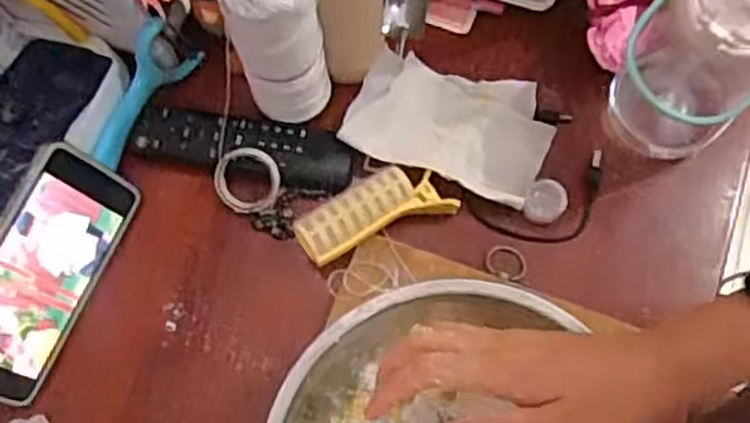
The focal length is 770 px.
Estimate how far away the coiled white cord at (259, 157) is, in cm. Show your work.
Opposite edges: (213, 180), (280, 180)
Actual size ≈ 4.9 cm
Apparent size = 280 - 213 = 67 px
Depth = focal length * actual size / apparent size = 770 * 4.9 / 67 = 56.3 cm
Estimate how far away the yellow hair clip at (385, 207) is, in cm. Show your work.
Opposite edges: (296, 240), (432, 185)
Actual size ≈ 10.3 cm
Apparent size = sqrt((432 - 296)^2 + (240 - 185)^2) = 147 px
Depth = focal length * actual size / apparent size = 770 * 10.3 / 147 = 54.0 cm
